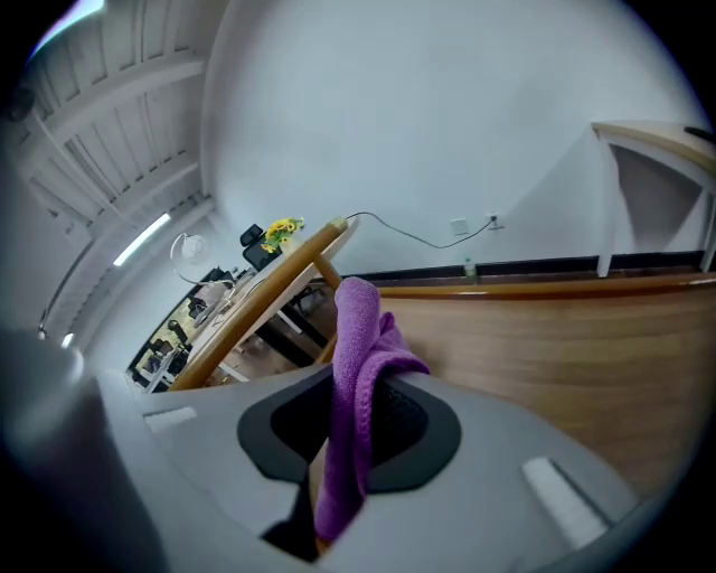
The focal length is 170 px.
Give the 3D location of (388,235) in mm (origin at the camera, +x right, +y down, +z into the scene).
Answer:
(209, -323, 1156)

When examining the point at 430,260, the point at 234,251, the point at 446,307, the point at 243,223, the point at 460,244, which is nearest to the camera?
the point at 446,307

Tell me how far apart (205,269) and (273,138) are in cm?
347.0

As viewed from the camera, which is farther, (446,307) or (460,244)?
(460,244)

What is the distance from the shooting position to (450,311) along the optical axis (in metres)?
0.177

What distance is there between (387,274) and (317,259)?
4.060 feet

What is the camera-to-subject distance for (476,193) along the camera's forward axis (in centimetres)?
66.0

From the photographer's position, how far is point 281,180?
4.246ft

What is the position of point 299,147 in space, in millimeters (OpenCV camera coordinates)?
(-423, -948, 967)

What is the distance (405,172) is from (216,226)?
4.037 m

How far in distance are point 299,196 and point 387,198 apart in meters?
0.825

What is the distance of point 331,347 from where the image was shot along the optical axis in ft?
0.736

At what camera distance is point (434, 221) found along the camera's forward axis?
0.893m

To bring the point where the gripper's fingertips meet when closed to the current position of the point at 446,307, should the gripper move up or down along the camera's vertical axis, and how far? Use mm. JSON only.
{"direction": "up", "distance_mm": 22}

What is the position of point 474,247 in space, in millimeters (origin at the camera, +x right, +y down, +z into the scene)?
(670, -193, 854)

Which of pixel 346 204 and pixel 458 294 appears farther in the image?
pixel 346 204

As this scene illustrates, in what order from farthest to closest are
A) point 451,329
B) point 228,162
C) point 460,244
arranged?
point 228,162, point 460,244, point 451,329

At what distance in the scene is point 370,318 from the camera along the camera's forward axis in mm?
103

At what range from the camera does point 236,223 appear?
8.889 ft

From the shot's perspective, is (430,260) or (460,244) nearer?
(460,244)

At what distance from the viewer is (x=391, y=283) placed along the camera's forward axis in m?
1.416

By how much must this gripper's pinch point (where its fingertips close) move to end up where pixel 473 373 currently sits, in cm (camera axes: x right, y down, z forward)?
(10.5, 2.6, 1.1)

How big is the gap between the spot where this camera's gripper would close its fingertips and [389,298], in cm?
15.8

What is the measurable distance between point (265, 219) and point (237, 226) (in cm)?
150.4

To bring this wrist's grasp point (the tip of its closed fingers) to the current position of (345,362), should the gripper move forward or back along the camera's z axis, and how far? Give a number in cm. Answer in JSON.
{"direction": "back", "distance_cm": 2.4}

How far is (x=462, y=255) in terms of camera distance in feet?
3.076

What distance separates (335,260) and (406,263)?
79.8 cm
